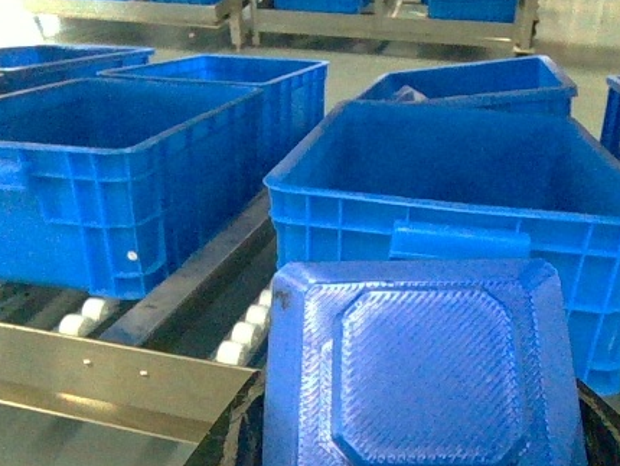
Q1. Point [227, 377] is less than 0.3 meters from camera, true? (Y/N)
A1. N

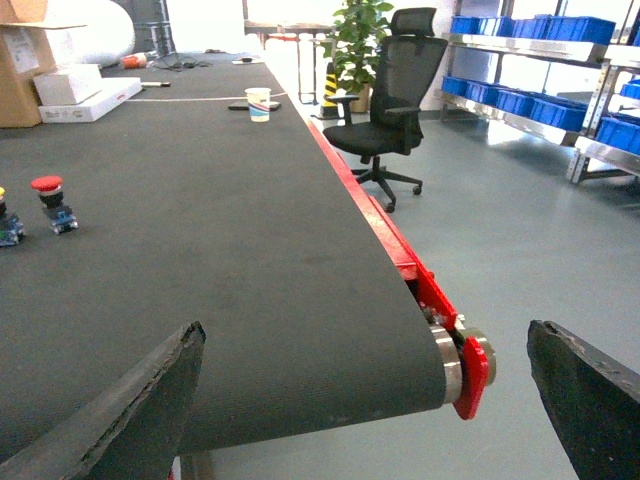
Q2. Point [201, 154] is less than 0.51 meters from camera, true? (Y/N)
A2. N

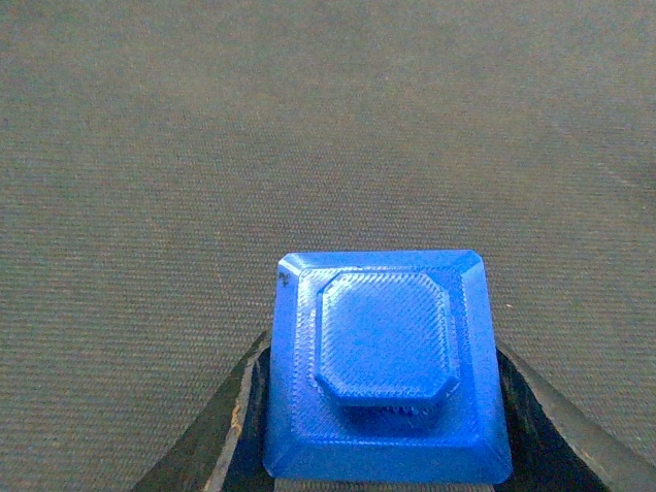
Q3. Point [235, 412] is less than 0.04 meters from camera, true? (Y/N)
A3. N

